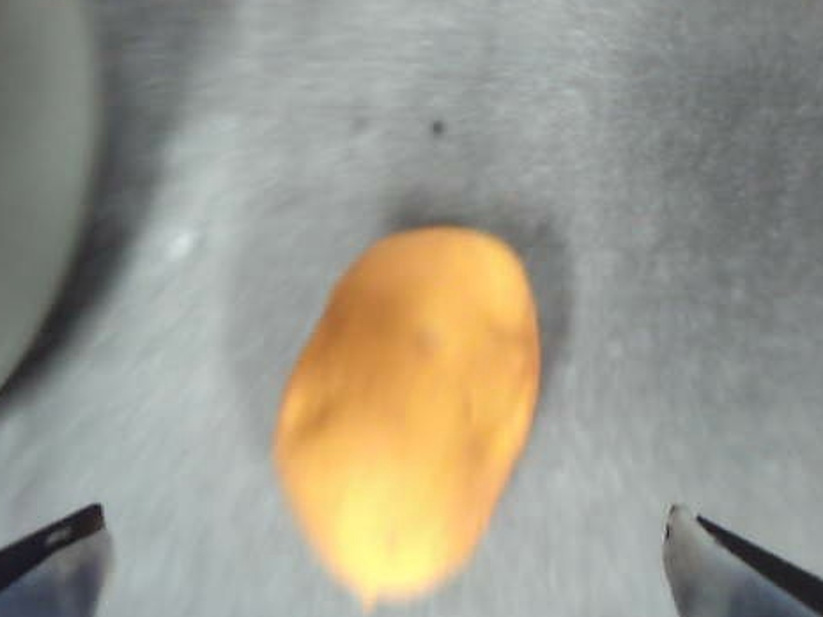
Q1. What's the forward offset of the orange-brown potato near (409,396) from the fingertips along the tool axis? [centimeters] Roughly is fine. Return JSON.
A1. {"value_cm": 5}

